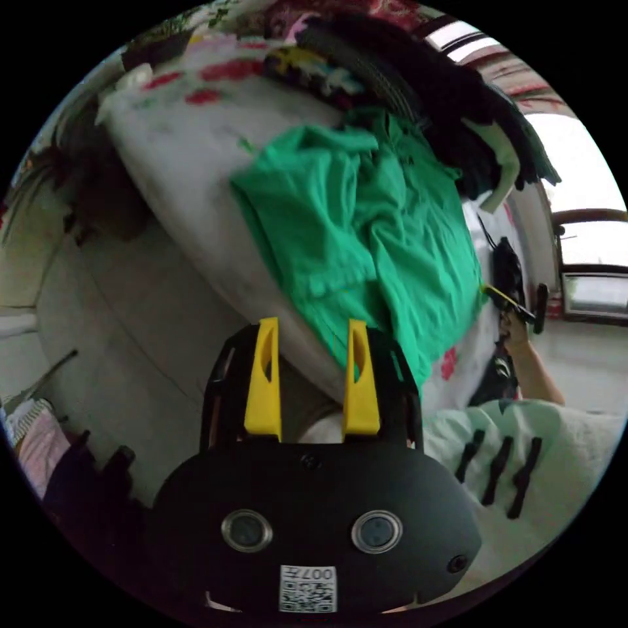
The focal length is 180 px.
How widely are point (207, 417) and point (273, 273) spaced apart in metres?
0.18

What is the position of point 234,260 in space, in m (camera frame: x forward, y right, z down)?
(0.197, -0.096, -0.069)

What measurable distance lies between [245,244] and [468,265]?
0.52 m

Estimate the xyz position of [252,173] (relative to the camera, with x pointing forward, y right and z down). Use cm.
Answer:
(17.7, -7.8, -18.2)

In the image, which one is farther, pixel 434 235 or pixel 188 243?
pixel 434 235

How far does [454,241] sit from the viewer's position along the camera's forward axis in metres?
0.35

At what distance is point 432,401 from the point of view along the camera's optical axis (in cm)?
34.0

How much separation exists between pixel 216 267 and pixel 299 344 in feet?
0.46

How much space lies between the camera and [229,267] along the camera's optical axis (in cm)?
19.6

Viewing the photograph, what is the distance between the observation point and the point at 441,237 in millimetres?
324

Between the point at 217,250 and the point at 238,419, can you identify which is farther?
the point at 217,250

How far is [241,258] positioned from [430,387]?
41.9 centimetres

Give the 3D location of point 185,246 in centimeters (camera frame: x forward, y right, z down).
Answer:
(18.2, -16.1, -9.0)

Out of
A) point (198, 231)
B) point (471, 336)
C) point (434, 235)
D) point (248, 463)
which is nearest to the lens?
point (248, 463)

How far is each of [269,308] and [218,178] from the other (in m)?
0.19

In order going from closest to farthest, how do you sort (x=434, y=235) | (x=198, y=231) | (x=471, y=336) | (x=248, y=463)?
(x=248, y=463), (x=198, y=231), (x=434, y=235), (x=471, y=336)

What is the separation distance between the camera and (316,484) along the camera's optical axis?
0.04 metres

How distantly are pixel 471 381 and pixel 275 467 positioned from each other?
64.8cm

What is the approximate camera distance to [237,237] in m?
0.20

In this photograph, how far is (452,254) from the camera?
0.34m

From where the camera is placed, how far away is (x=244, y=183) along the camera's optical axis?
7.11 inches

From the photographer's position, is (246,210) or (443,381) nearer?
(246,210)

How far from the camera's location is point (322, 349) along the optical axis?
0.23 m
